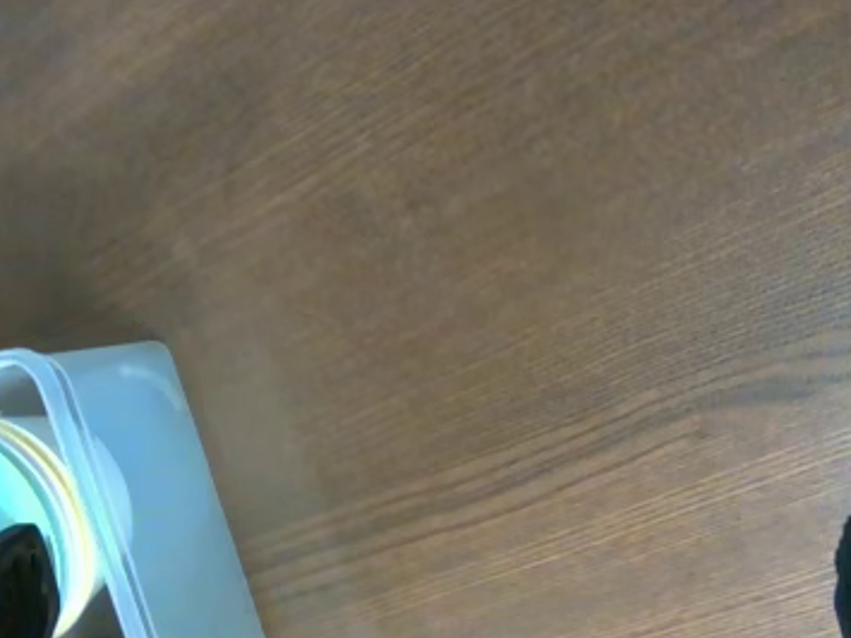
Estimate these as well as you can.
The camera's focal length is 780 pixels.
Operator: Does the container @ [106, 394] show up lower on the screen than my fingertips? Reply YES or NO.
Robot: NO
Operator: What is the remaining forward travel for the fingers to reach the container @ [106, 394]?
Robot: ~21.4cm
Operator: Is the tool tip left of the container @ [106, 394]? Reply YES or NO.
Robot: NO
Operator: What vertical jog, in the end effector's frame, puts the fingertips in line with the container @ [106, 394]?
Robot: 11.3cm down
